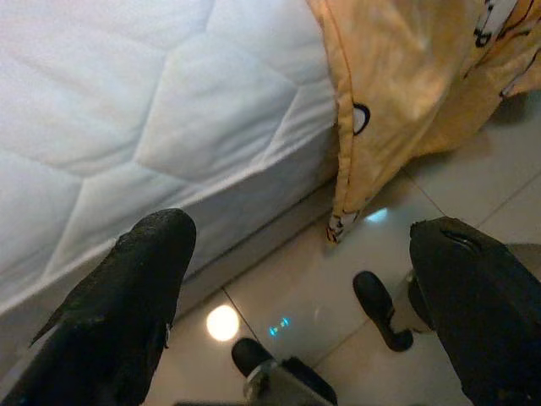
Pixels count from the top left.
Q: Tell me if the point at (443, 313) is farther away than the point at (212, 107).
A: No
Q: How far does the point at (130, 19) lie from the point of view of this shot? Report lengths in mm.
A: Approx. 246 mm
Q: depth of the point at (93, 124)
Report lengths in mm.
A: Approx. 232 mm
